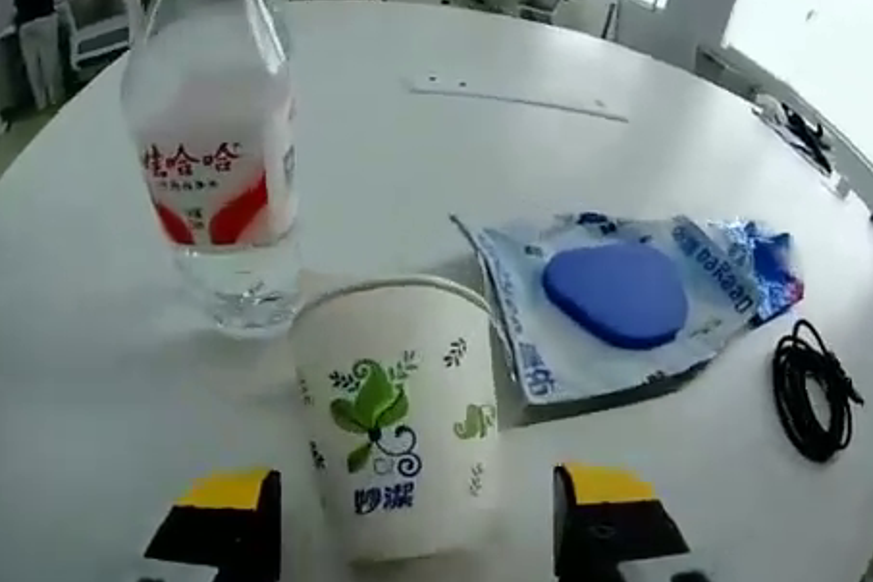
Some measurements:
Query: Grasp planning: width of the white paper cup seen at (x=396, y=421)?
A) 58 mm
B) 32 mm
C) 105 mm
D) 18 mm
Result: A
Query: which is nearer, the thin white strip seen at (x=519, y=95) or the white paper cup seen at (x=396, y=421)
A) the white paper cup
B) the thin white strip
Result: A
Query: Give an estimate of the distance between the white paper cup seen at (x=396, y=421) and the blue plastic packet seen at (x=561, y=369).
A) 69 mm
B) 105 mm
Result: B
